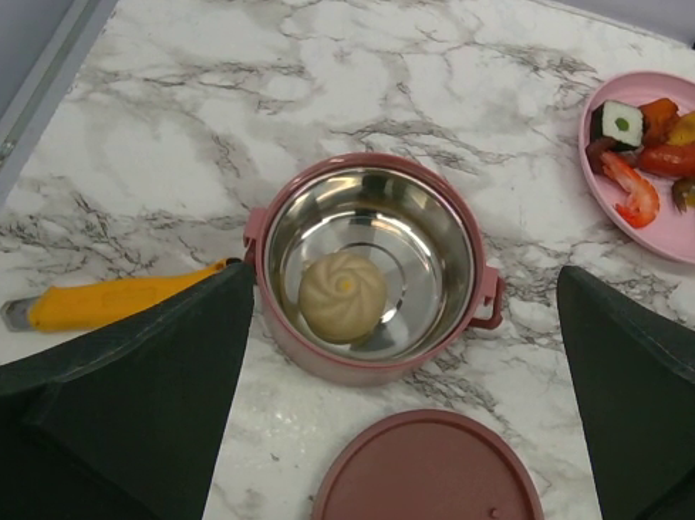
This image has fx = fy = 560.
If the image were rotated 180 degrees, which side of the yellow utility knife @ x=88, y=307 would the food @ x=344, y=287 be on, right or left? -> Left
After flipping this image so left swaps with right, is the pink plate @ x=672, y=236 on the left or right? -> Left
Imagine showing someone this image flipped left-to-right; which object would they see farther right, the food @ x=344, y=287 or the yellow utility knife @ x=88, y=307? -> The yellow utility knife
